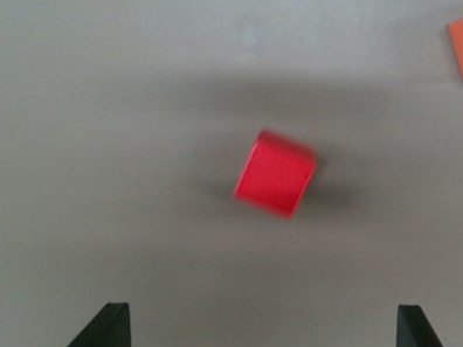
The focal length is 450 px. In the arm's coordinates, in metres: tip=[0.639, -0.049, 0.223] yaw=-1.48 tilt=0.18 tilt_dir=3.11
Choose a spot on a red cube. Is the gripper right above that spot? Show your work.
Red cube: at (281, 165)
Where the gripper would land: (284, 162)
Offset right in the picture ≈ -0.002 m
Offset up in the picture ≈ -0.002 m
Picture right, in the arm's axes = (cos(yaw), sin(yaw)) = (cos(-1.48), sin(-1.48)) = (0.091, -0.996)
Picture up, in the arm's axes = (-sin(yaw), cos(yaw)) = (0.996, 0.091)
Move = offset right × picture right + offset up × picture up = -0.002 × (0.091, -0.996) + (-0.002) × (0.996, 0.091) = (-0.002, 0.002) m
Goal = tip + move = (0.639, -0.049) + (-0.002, 0.002) = (0.637, -0.047) m
Distance to move = √((-0.002)² + 0.002²) = 0.003 m
Lined up (within 0.02 m)? 0.003 < 0.02, so yes
